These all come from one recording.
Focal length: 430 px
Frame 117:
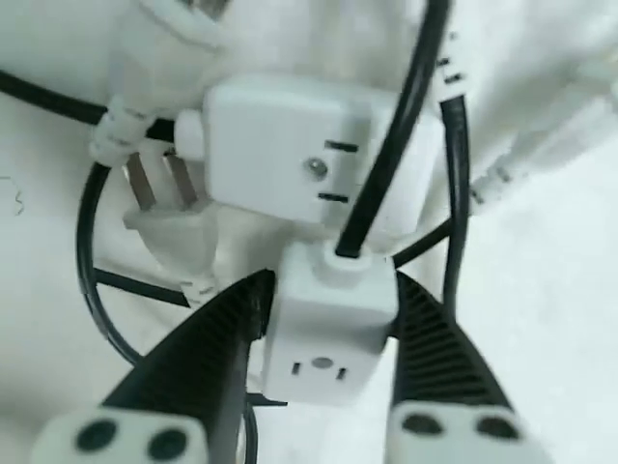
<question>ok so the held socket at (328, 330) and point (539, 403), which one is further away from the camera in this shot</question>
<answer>point (539, 403)</answer>
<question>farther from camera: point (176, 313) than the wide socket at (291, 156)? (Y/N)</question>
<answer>Y.</answer>
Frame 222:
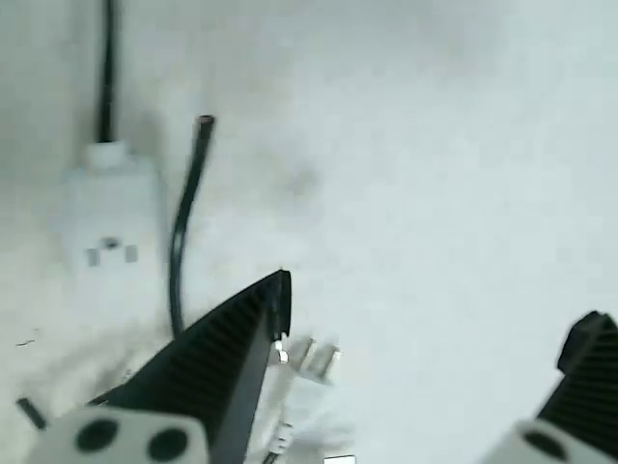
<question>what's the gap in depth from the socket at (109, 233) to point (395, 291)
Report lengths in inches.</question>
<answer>1.1</answer>
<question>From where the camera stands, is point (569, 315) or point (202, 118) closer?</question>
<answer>point (202, 118)</answer>
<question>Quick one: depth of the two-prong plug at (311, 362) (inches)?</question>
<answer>7.9</answer>
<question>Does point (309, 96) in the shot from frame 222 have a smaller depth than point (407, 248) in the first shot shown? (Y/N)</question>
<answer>N.</answer>
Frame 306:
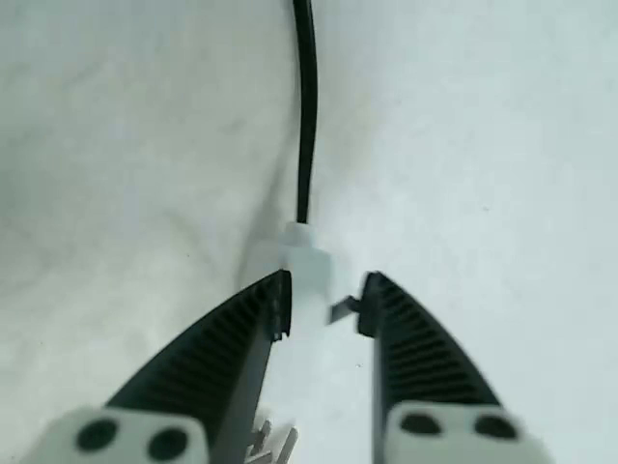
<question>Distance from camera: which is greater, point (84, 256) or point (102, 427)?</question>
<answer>point (84, 256)</answer>
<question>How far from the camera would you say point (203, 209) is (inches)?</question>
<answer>5.8</answer>
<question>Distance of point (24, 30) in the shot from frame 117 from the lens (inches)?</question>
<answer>4.0</answer>
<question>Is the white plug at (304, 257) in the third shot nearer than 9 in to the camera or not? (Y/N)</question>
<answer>Y.</answer>
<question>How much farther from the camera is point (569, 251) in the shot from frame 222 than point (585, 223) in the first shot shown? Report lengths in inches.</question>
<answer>3.2</answer>
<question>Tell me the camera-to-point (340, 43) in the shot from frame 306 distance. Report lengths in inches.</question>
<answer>5.6</answer>
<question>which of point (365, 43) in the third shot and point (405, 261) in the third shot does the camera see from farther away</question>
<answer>point (405, 261) in the third shot</answer>
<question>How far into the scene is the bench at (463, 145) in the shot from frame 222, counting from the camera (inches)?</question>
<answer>6.8</answer>
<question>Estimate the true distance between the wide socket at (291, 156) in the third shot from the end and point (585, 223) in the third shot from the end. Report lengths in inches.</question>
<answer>3.4</answer>
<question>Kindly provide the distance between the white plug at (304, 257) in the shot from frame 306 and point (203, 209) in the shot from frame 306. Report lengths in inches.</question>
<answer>1.6</answer>
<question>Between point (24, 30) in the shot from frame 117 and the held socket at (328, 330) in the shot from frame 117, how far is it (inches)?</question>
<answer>4.0</answer>
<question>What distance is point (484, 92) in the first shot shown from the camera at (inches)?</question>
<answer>4.1</answer>
